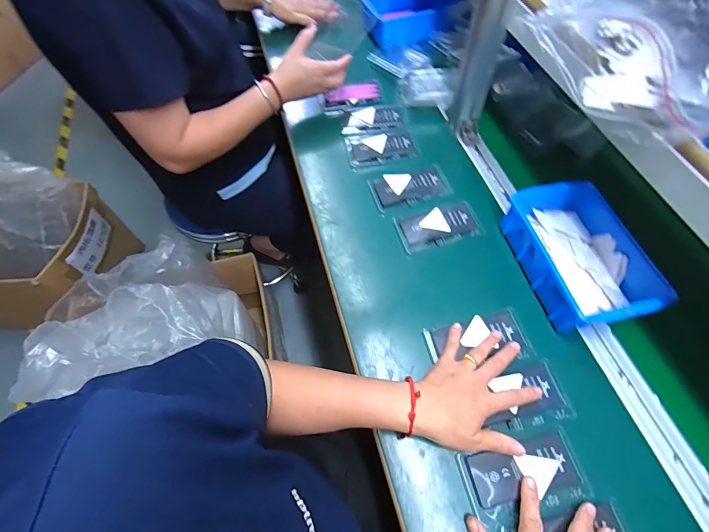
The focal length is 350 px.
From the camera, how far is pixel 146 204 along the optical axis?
1799 millimetres

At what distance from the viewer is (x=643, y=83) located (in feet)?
1.13

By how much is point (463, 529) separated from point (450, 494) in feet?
0.11

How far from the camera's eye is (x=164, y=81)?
1.783 feet

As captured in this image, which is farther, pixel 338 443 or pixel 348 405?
pixel 338 443

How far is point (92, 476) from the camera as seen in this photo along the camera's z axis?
5.79 inches

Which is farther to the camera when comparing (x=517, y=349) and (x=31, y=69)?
(x=31, y=69)

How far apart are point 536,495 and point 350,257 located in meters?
0.36

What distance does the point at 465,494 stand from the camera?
1.261 feet

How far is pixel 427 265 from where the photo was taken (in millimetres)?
524

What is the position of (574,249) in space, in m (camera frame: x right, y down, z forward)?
(0.314, -0.024, 0.503)

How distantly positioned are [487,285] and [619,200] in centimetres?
47.3

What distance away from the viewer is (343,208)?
1.874ft

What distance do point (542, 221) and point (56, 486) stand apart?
57.5cm

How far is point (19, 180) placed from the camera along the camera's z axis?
0.98 meters

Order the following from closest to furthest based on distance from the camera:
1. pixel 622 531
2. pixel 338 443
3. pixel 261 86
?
pixel 622 531
pixel 338 443
pixel 261 86

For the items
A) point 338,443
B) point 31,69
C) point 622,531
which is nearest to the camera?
point 622,531

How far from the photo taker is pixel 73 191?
106.0 centimetres

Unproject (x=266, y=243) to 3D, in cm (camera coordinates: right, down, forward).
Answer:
(-28.0, -7.3, 112.6)

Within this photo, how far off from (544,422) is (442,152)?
1.464ft

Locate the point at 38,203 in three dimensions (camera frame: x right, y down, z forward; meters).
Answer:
(-0.919, -0.181, 1.024)

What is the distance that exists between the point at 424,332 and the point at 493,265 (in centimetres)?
14.7
